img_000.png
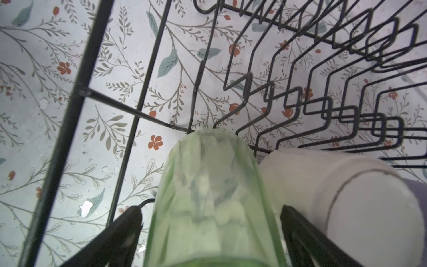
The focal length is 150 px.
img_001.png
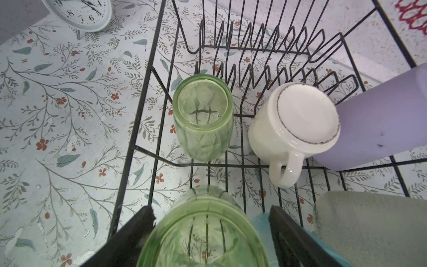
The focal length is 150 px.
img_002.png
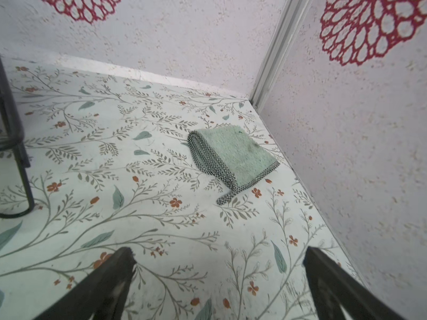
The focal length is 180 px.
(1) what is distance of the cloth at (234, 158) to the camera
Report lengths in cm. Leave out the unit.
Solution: 30.5
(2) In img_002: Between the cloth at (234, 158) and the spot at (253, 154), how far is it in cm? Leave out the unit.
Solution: 4.1
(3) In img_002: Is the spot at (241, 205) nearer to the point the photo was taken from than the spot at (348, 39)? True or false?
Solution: True
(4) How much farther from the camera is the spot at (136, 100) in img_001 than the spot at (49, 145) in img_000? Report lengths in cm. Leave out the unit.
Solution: 11.5
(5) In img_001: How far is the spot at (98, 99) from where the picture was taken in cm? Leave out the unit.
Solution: 27.2
